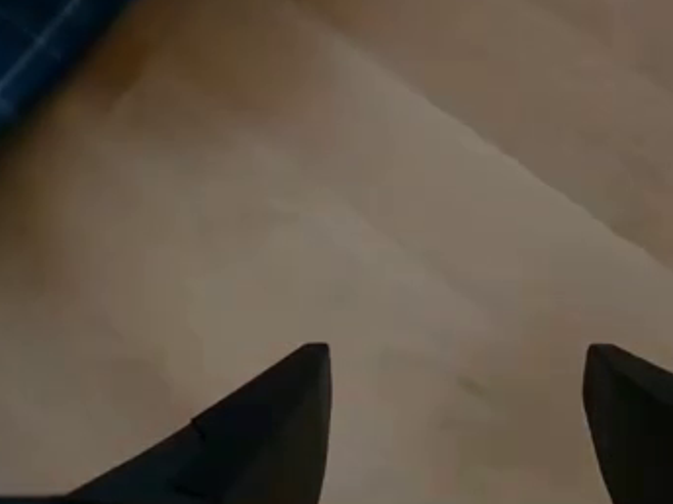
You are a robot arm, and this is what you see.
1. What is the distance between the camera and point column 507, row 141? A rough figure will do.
196mm.
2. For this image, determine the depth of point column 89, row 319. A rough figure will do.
240mm.
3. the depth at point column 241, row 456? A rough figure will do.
67mm.
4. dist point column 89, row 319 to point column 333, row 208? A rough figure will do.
101mm.
